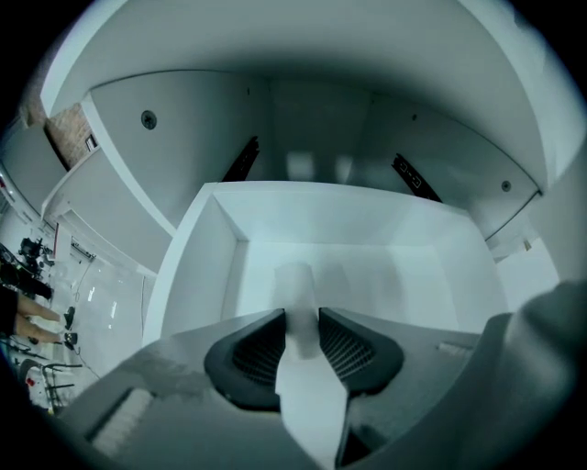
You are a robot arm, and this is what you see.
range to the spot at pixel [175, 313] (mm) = 68
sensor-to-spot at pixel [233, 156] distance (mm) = 193
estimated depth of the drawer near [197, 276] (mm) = 96
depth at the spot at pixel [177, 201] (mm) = 99
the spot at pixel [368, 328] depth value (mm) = 64
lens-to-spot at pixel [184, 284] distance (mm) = 80
